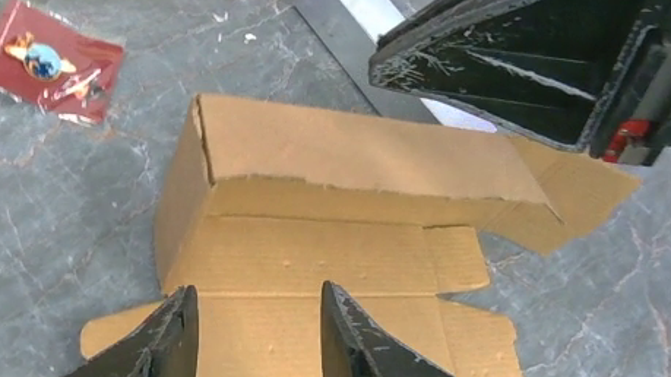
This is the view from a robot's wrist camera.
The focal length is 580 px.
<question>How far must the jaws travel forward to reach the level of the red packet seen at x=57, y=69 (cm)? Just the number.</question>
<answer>20.1</answer>
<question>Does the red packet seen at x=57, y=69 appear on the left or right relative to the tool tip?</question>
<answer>left</answer>
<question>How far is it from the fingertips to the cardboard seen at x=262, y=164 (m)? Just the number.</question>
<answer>0.099</answer>
